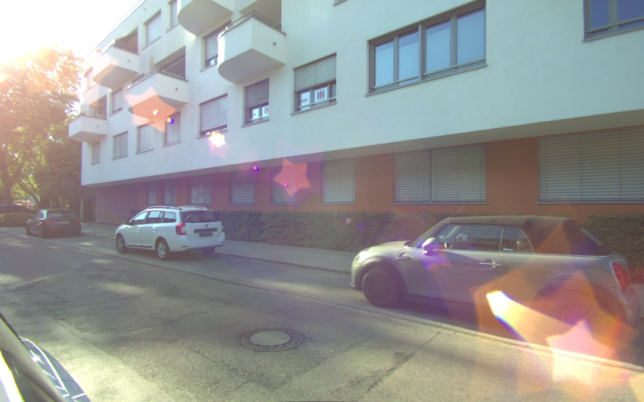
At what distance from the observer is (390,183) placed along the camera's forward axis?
34.4 ft

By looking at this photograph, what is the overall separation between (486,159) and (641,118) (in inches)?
118

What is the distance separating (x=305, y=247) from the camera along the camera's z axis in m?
10.4

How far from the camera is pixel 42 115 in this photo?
37.6 metres

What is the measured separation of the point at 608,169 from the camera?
7247 mm

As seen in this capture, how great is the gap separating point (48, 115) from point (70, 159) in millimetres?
13809

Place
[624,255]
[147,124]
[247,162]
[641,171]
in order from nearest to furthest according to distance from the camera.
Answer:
[624,255], [641,171], [247,162], [147,124]

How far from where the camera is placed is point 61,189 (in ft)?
97.4

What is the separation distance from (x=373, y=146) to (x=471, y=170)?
2.97 m

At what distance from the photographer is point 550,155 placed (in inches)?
312

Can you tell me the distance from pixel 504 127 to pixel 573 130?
1.49m

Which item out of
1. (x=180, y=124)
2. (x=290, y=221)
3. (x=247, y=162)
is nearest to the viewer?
(x=290, y=221)

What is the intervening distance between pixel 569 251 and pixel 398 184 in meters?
6.68

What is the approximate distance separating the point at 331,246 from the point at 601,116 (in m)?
7.26

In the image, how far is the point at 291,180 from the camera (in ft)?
44.4

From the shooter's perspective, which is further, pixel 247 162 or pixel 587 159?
pixel 247 162

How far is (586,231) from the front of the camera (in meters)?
3.82

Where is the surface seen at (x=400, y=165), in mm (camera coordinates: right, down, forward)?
(2611, -1043, 10434)

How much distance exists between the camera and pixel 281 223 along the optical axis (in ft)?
41.7

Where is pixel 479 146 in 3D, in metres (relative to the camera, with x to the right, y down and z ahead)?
(4.34, -1.40, 8.96)

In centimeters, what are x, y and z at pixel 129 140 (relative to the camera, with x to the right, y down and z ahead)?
(-1143, -353, 2036)

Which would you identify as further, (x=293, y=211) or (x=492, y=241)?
(x=293, y=211)

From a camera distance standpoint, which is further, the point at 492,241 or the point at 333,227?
the point at 333,227
